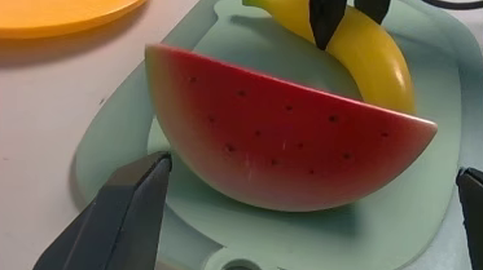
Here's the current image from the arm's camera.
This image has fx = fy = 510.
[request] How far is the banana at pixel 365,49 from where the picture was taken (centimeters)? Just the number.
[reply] 32.4
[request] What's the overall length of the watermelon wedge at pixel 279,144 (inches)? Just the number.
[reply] 4.2
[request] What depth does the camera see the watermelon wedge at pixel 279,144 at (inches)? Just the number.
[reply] 8.6
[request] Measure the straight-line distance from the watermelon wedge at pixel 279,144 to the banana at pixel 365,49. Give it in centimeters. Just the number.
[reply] 13.4
